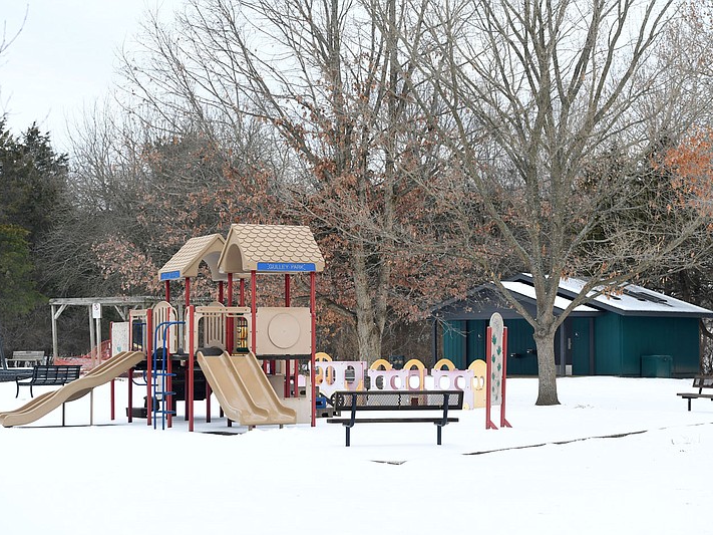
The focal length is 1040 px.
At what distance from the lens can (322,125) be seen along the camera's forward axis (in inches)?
1074

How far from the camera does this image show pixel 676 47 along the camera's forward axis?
23.7 metres

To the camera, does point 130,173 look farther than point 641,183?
Yes

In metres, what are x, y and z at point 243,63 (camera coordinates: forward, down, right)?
(28.87, -5.63, -3.13)

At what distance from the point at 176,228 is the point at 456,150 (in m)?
15.7

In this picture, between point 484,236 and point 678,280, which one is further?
point 678,280

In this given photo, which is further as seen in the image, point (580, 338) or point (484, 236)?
point (580, 338)

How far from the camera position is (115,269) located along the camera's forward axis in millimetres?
39468

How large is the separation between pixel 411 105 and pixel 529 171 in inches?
324

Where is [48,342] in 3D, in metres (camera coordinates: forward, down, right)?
(54.12, 3.89, -15.94)

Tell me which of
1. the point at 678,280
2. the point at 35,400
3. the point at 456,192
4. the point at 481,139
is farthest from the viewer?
the point at 678,280

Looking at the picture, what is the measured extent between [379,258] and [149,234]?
51.0 ft

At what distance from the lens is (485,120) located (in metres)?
23.8

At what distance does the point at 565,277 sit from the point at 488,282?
1129 cm

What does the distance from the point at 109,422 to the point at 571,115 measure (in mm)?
12187

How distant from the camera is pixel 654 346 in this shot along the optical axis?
3553cm

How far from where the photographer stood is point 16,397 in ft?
85.1

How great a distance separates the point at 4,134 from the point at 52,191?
4049mm

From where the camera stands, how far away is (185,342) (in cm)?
1907

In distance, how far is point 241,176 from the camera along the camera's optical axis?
28.6 m

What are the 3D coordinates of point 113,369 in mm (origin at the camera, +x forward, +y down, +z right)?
(18390, 1800, -4270)

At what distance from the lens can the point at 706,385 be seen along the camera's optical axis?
841 inches

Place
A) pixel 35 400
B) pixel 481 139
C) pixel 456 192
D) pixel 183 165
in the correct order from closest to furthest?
1. pixel 35 400
2. pixel 456 192
3. pixel 481 139
4. pixel 183 165
